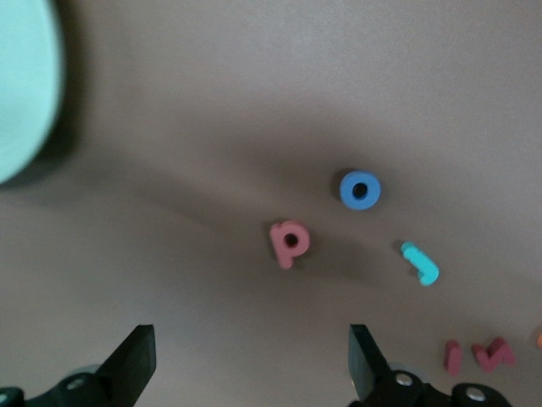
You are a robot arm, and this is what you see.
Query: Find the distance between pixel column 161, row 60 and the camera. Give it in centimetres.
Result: 19.6 centimeters
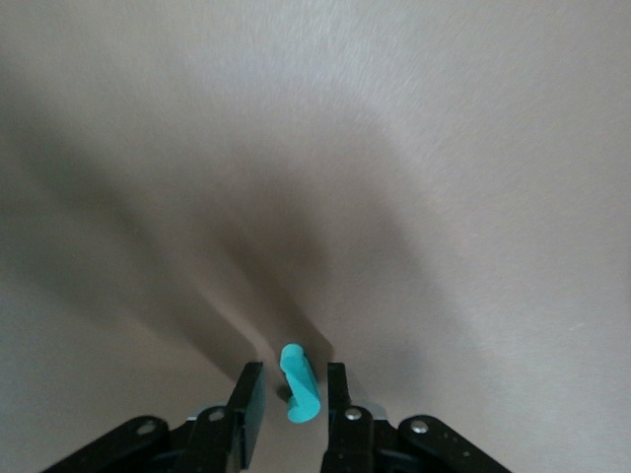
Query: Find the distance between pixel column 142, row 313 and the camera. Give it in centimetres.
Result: 15.1 centimeters
